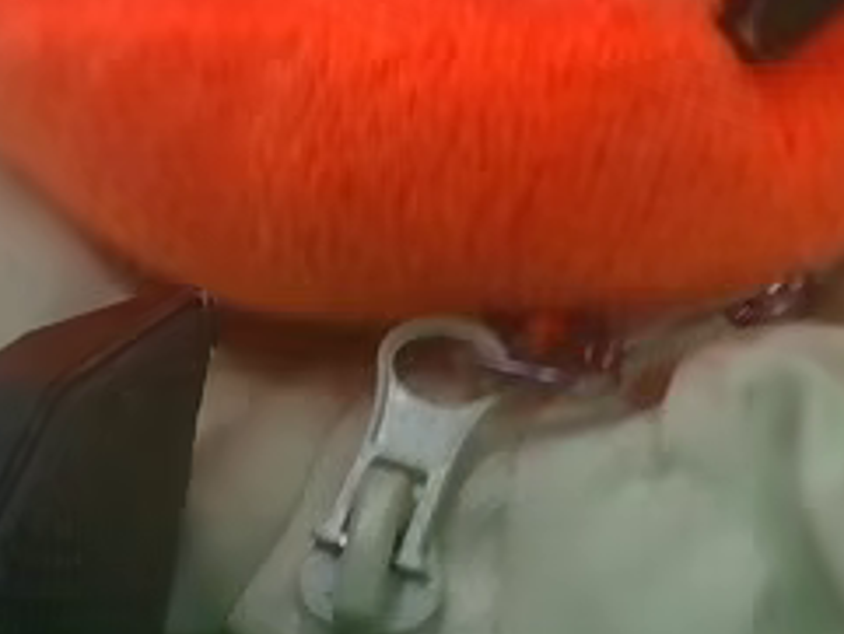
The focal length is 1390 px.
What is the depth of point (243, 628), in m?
0.104
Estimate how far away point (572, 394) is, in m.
0.106
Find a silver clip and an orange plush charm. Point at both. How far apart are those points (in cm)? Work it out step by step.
Silver clip: at (369, 576), depth ~ 9.2 cm
Orange plush charm: at (344, 33), depth ~ 9.5 cm
Difference across the image ~ 3.7 cm
Depth difference = 9.5 - 9.2 = 0.3 cm
Total distance = sqrt(difference across the image**2 + depth difference**2) = sqrt(3.7**2 + 0.3**2) = 3.7 cm
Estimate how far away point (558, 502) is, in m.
0.096
